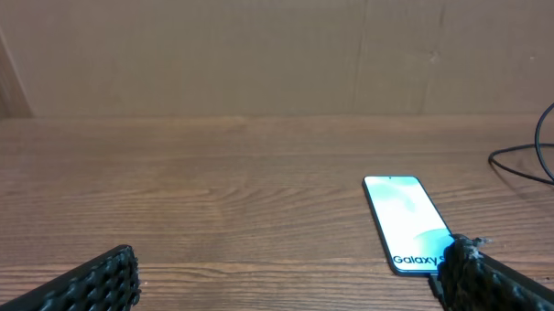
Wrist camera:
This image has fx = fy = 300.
(1) Estimate, in the real 3D scene, the distance from point 145,180 to point 331,256. Give it in centimetres.
Solution: It comes to 28.0 centimeters.
(2) What's farther from the viewpoint: point 451,295 or point 145,180?
Solution: It would be point 145,180.
(3) Checking: how far is point 528,285 from my camera right now? Give it in centimetres.
Solution: About 6.7 centimeters from the camera.
(4) Depth of point 411,304 from the viewer? Give it in centimetres.
Solution: Maybe 25.7 centimeters.
(5) Can you tell how far point 90,302 is from the camera? Give it in centimetres.
Solution: Estimated at 7.0 centimeters.
